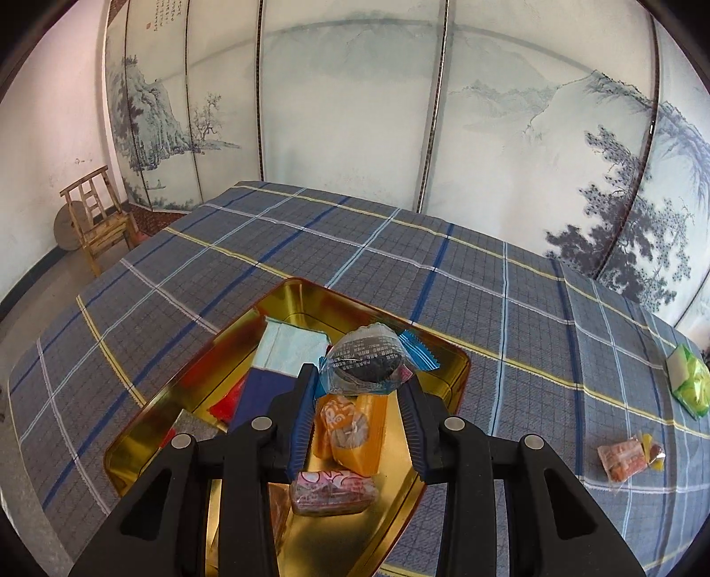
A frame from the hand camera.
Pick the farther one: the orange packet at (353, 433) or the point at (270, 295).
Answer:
point at (270, 295)
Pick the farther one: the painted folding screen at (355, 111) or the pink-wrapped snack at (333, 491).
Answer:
painted folding screen
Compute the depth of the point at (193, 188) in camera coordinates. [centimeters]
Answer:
103.9
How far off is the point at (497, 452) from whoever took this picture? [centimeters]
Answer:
6.7
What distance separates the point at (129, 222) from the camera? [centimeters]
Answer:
126.8
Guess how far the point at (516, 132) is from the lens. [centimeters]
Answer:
41.5
